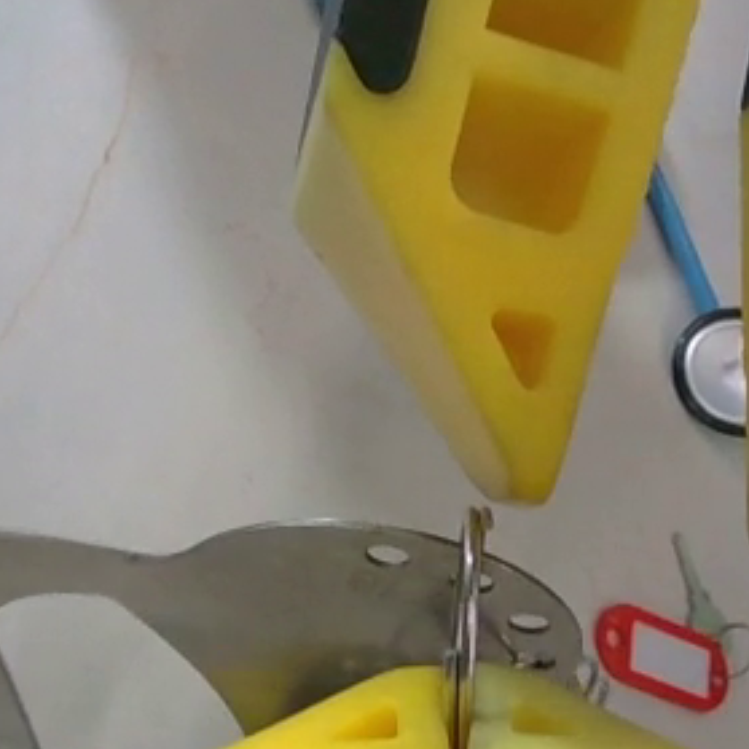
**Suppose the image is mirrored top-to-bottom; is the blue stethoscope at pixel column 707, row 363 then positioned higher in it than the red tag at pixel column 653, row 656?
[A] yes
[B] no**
B

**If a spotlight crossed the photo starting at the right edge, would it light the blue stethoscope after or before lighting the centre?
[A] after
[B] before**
B

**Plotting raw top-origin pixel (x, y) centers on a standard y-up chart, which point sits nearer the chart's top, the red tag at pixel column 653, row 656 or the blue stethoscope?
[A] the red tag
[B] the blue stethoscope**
A

